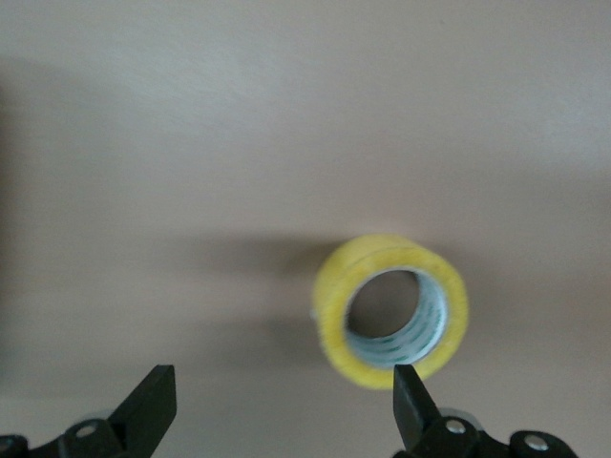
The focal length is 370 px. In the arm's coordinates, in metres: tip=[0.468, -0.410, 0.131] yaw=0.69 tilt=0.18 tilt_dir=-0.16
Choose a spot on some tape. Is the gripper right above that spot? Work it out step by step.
Tape: pixel (425, 343)
Going straight down, the gripper lands at: (274, 274)
Gap right in the image ~ 0.110 m
Gap up in the image ~ -0.048 m
Image right, in the arm's axes = (cos(yaw), sin(yaw)) = (cos(0.69), sin(0.69)) = (0.771, 0.637)
Image up, in the arm's axes = (-sin(yaw), cos(yaw)) = (-0.637, 0.771)
Move = gap right * image right + gap up * image up = 0.110 * (0.771, 0.637) + (-0.048) * (-0.637, 0.771) = (0.115, 0.033) m
Target = tip + move = (0.468, -0.410) + (0.115, 0.033) = (0.583, -0.377) m
Distance to move = sqrt(0.115**2 + 0.033**2) = 0.120 m
Lined up (within 0.02 m)? 0.120 >= 0.02, so no
